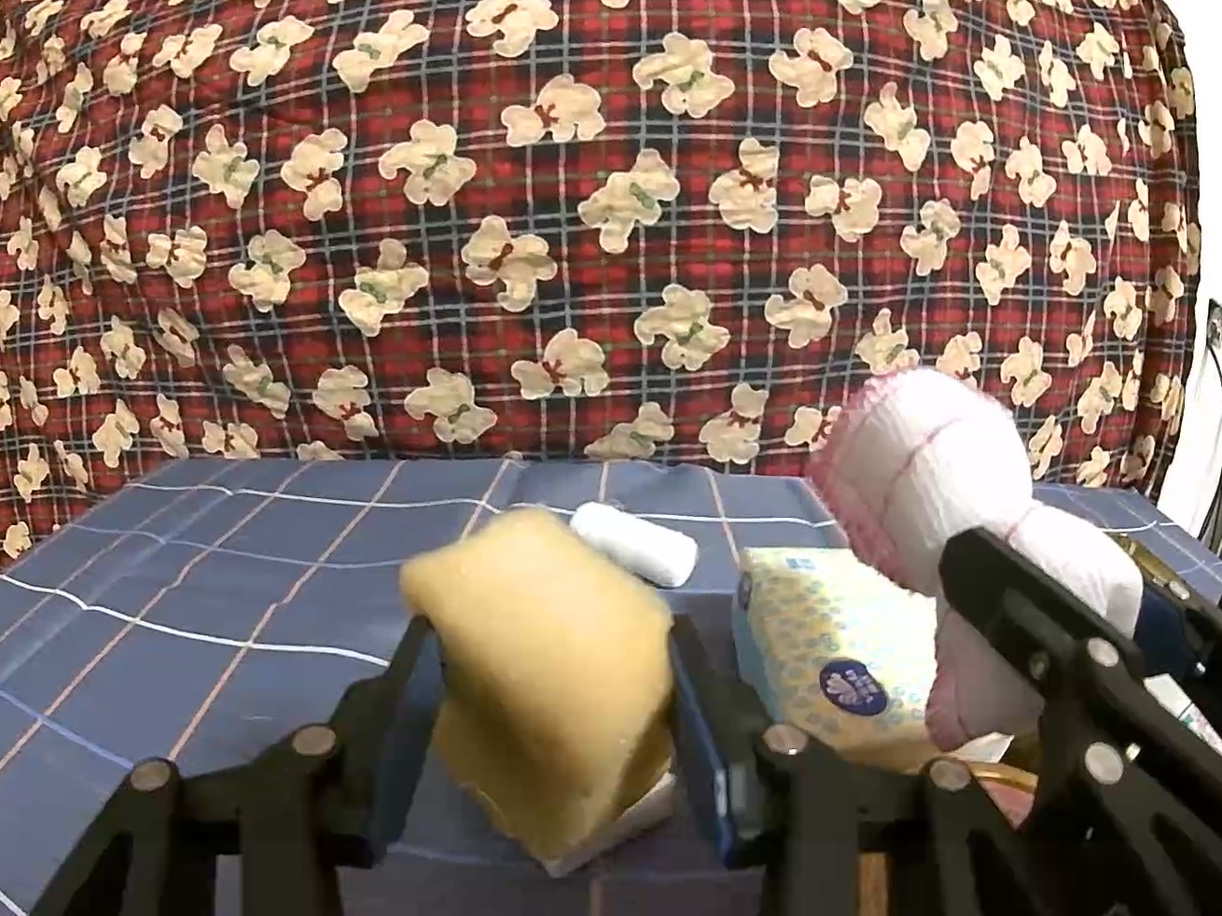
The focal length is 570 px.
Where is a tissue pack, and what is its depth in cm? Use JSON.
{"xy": [826, 643], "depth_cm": 18.6}
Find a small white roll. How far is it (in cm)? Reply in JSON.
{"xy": [635, 545], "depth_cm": 32.9}
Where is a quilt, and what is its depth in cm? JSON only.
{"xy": [566, 176], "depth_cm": 38.1}
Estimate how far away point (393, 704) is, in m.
0.087
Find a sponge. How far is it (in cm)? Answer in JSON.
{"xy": [543, 680], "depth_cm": 9.8}
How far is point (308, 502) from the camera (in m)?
0.425
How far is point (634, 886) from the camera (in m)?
0.152
